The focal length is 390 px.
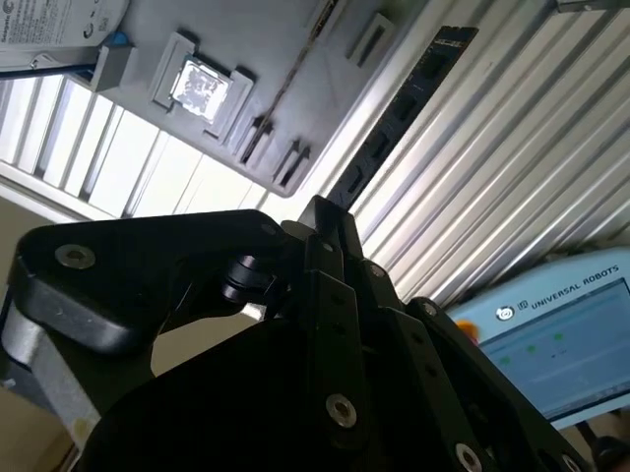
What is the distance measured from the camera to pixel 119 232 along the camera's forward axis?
83 mm

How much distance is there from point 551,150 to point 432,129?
106mm

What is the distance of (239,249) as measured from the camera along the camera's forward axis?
0.095 meters

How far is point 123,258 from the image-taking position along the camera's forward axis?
0.077m

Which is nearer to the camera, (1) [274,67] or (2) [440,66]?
(2) [440,66]

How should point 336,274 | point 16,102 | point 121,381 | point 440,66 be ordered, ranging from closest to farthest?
point 121,381 → point 336,274 → point 440,66 → point 16,102

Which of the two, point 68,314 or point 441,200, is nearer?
point 68,314

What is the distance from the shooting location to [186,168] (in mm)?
335

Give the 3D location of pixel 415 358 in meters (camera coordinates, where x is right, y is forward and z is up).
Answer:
(0.021, 0.080, -0.025)

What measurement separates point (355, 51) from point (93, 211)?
0.269 meters

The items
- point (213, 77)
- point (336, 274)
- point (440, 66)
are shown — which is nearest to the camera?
point (336, 274)

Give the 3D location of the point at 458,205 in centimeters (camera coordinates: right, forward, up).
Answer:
(13.1, 35.3, 2.8)

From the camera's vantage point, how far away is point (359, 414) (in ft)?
0.206

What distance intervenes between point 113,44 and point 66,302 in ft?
0.852

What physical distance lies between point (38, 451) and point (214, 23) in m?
1.946

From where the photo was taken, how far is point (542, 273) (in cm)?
35.2

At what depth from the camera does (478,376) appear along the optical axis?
0.091 m

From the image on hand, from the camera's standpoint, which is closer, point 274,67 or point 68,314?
point 68,314

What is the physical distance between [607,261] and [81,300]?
411 mm

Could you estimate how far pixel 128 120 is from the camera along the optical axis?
1.035 ft

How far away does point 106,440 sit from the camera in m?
0.052

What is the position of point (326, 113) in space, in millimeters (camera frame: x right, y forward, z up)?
(9, 305, 96)
